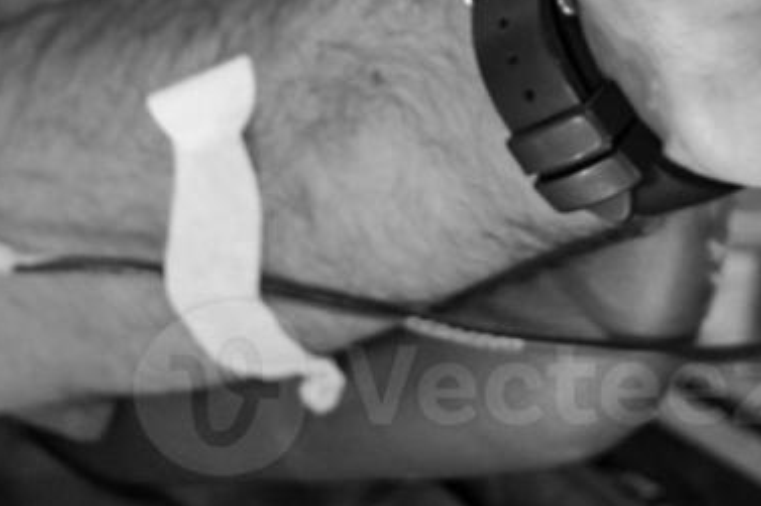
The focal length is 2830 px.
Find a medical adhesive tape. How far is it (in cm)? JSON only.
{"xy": [227, 234], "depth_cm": 50.5}
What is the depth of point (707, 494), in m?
0.578
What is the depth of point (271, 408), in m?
0.536
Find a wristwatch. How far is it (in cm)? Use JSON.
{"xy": [564, 79], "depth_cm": 45.0}
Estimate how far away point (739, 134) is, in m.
0.440
